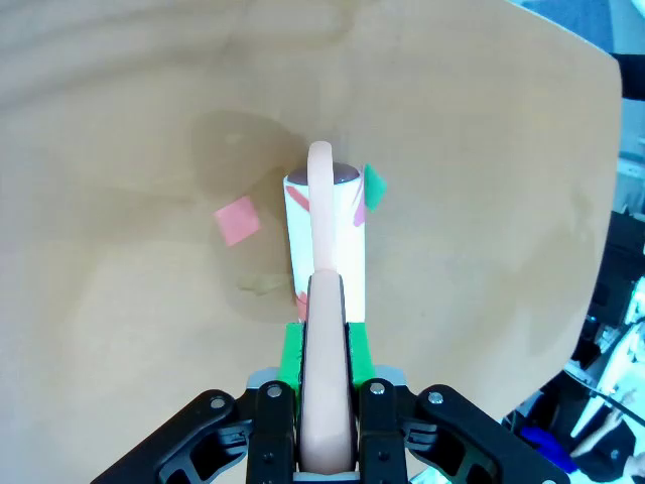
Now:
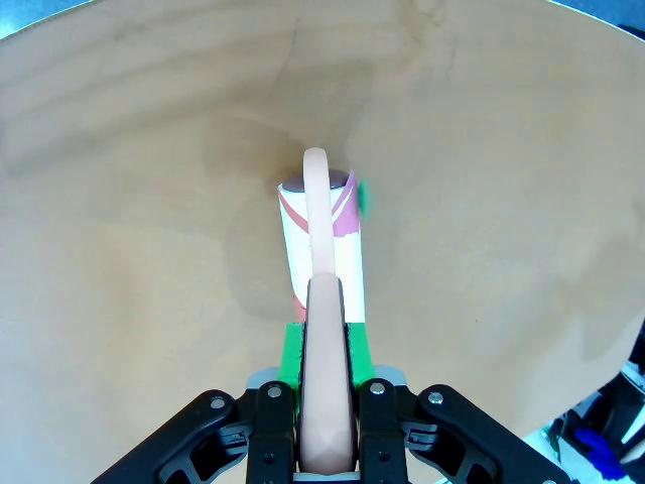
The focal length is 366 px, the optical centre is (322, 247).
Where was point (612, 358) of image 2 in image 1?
[556, 353]
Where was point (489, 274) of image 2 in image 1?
[434, 265]
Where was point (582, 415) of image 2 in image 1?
[525, 415]
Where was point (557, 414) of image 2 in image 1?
[505, 413]
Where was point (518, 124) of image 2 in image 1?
[460, 112]
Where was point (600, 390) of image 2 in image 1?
[541, 389]
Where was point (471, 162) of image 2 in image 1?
[413, 148]
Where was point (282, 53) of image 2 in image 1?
[224, 28]
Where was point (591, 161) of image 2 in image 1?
[531, 152]
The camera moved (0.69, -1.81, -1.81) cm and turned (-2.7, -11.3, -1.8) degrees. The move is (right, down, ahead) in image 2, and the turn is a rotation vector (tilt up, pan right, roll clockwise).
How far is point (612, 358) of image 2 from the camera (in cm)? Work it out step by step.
In image 1: (556, 353)
Lens distortion: too large to triangulate
Estimated depth ≈ 48.3 cm
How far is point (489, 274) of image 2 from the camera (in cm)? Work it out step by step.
In image 1: (434, 265)
Lens distortion: too large to triangulate
Estimated depth ≈ 29.8 cm
